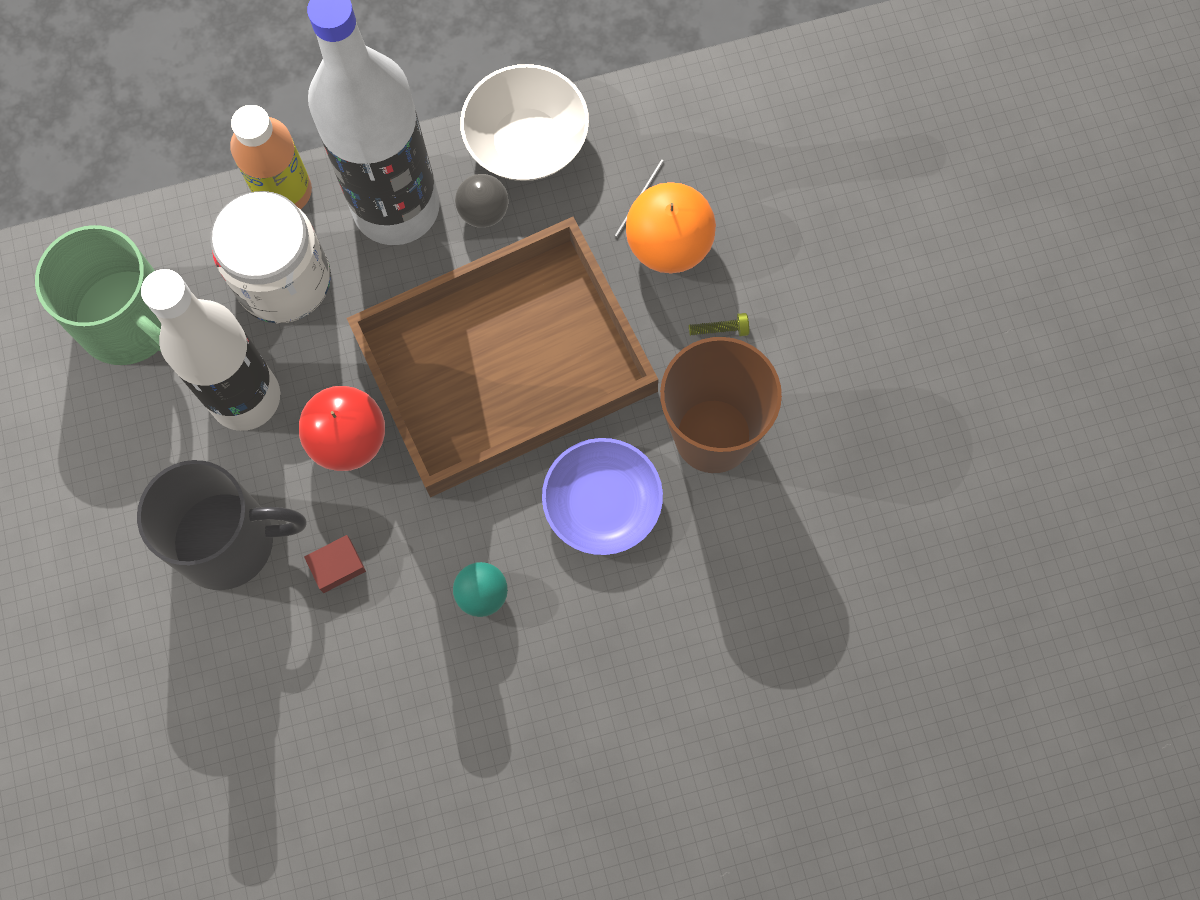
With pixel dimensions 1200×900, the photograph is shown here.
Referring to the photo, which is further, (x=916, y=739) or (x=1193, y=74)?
(x=1193, y=74)

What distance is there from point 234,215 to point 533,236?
24.2cm

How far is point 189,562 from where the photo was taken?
1.134m

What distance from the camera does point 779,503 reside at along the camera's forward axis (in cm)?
123.5

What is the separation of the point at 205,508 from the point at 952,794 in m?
0.632

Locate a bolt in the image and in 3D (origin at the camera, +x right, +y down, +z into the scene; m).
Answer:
(723, 326), at (0.102, -0.102, 1.266)

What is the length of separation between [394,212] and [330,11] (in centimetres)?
24.2

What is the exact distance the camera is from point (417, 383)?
126.7 cm

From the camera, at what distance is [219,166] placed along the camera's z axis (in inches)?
91.64

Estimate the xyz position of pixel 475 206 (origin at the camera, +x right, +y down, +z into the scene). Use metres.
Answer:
(-0.104, -0.203, 1.271)

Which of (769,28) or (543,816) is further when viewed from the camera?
(769,28)

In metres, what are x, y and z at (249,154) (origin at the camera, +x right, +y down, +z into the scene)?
(-0.281, -0.237, 1.225)

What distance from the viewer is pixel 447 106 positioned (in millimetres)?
2349

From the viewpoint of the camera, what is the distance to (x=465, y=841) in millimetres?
1164

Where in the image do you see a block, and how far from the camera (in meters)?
[335, 564], 1.211 meters

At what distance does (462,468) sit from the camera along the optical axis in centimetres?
121.6

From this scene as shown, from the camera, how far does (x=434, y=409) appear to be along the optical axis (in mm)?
1260

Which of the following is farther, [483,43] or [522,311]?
[483,43]

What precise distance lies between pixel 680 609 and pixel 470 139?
439 mm
